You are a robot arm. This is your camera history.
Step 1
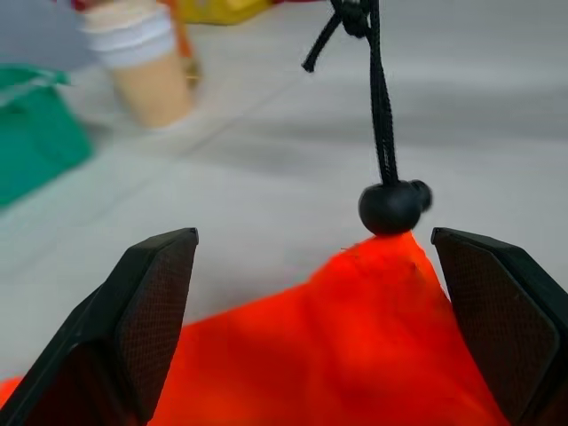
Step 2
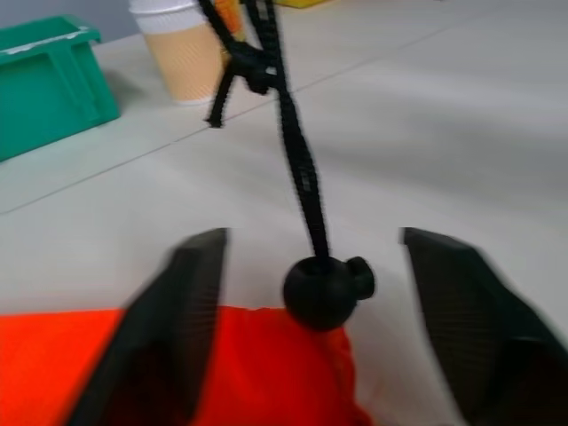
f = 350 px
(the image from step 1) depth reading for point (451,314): 3.7 inches
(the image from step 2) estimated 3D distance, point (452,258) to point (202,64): 12.3 inches
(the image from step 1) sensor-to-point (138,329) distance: 2.5 inches
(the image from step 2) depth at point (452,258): 3.1 inches
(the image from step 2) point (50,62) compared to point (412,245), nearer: point (412,245)
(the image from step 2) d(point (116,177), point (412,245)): 9.2 inches
